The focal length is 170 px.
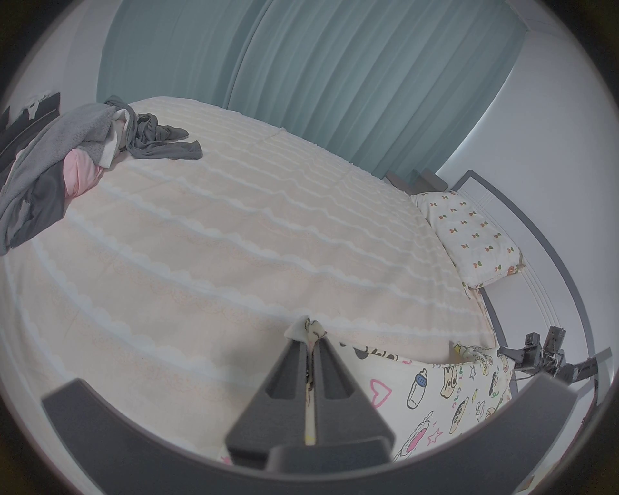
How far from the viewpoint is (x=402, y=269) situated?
0.35 meters

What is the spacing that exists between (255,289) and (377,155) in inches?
51.62

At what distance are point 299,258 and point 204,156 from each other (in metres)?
0.32

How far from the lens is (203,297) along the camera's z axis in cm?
15.1

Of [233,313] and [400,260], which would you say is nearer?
[233,313]

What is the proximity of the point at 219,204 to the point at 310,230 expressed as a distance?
0.16 meters

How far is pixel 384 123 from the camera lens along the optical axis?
925mm

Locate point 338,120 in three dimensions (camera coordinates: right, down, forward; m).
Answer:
(0.197, -0.838, 0.928)

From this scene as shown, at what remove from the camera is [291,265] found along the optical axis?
0.750 ft

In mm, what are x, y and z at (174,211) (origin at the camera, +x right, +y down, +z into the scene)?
(-190, -51, 196)

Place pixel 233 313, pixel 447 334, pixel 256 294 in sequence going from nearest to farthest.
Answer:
pixel 233 313 < pixel 256 294 < pixel 447 334

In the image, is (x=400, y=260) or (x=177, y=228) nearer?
(x=177, y=228)

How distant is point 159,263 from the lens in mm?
148

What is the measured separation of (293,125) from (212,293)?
119.0 centimetres

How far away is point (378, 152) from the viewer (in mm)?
1084

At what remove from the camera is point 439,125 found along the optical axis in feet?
2.90

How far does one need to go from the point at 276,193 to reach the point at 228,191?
0.316 feet

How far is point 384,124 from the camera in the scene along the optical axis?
0.93 m

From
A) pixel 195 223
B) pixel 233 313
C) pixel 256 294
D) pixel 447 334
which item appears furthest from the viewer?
pixel 447 334

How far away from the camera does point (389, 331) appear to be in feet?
0.74

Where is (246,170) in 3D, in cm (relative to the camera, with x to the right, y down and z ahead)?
(-13.8, -17.2, 34.2)

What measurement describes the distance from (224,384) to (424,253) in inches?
23.49
